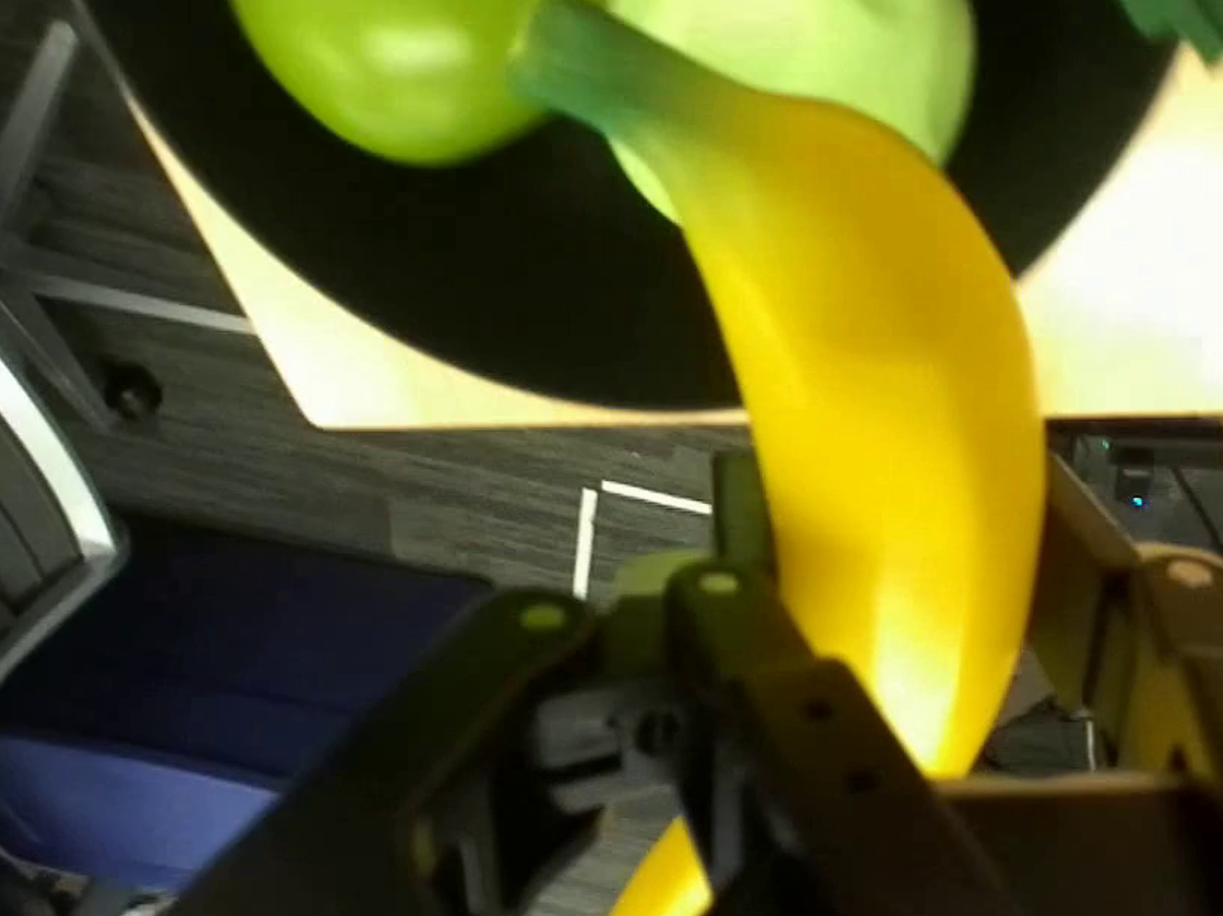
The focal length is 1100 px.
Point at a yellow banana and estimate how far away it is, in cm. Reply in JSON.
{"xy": [844, 254], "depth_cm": 12.3}
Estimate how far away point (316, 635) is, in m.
1.692
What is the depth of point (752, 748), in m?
0.090
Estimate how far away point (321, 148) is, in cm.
20.5
